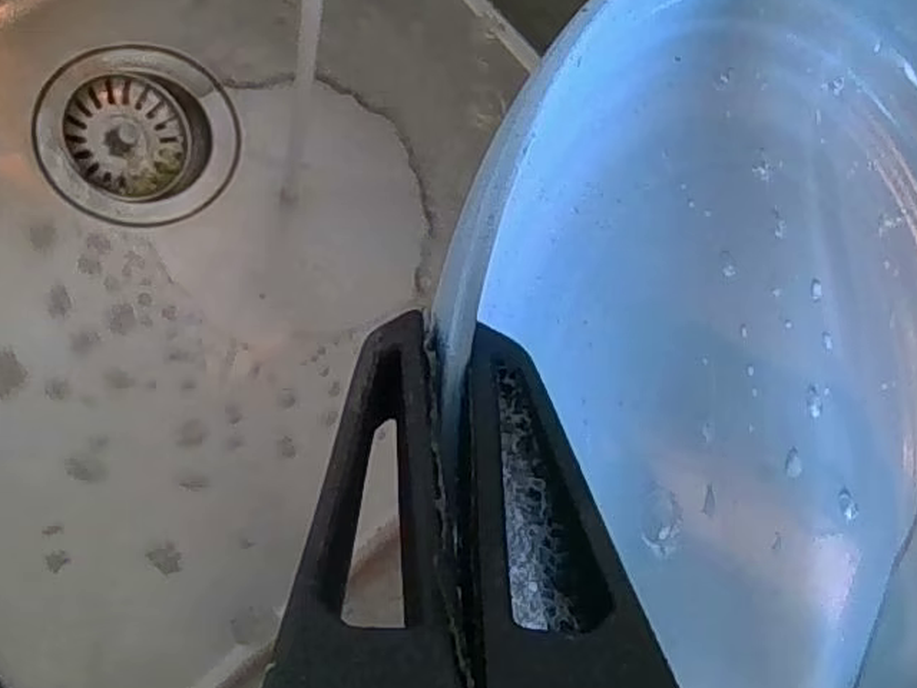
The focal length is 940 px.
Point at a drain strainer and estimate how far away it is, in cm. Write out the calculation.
Location: (132, 113)
Endpoints: (33, 135), (237, 135)
Apparent size = 237 - 33 = 204 px
Actual size: about 12.4 cm
Distance from the camera = focal length * actual size / apparent size = 940 * 12.4 / 204 = 57.1 cm
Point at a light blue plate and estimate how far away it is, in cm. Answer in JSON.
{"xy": [770, 250], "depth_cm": 19.4}
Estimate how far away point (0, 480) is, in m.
0.500
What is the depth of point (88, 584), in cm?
49.1
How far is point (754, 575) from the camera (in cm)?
19.5
